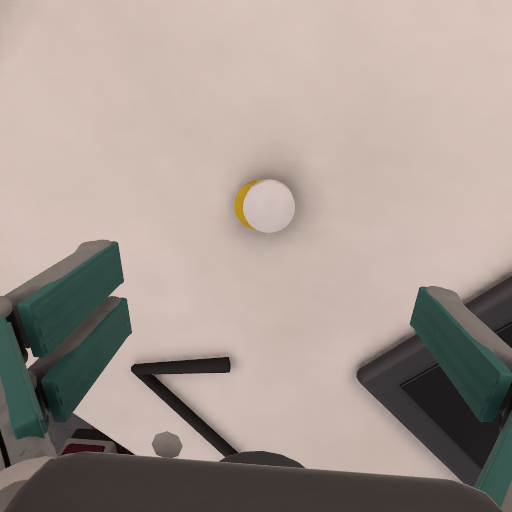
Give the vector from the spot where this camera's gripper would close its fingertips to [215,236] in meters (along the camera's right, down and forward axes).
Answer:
(-0.041, -0.034, 0.147)

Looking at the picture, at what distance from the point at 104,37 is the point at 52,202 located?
0.139 meters

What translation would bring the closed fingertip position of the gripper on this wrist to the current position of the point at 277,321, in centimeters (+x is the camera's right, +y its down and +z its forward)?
(1.7, 4.8, 17.8)

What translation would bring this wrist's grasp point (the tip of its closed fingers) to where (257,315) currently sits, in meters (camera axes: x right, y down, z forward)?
(-0.003, 0.041, 0.177)

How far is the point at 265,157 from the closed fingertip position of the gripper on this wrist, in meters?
0.152

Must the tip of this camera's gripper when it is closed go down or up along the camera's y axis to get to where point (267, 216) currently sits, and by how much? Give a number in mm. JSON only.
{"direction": "up", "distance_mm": 47}

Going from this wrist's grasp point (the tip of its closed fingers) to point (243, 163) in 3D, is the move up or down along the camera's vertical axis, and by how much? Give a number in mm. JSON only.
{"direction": "up", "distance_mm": 92}

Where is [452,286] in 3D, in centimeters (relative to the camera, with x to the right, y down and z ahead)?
(17.8, 2.8, 28.4)

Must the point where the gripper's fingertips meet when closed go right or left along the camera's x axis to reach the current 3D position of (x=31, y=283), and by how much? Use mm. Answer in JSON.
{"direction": "left", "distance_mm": 70}

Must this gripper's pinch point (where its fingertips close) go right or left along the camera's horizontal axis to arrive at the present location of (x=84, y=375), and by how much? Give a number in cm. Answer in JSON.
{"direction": "left", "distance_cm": 6.3}

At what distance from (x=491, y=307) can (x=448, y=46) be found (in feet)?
0.686

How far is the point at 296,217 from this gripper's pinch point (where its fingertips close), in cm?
14.8

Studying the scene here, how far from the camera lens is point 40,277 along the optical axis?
3.71 inches

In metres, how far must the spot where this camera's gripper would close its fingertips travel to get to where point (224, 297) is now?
0.176

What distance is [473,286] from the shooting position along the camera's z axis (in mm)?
283

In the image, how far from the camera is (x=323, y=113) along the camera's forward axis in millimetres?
235

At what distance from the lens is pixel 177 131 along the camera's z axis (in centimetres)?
24.5

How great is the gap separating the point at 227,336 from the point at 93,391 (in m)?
0.180

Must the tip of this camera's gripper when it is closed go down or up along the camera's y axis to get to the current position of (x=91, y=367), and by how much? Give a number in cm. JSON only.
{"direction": "down", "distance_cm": 2.2}

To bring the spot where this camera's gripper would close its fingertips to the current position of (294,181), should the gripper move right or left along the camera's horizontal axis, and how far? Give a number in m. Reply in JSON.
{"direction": "right", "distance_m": 0.027}
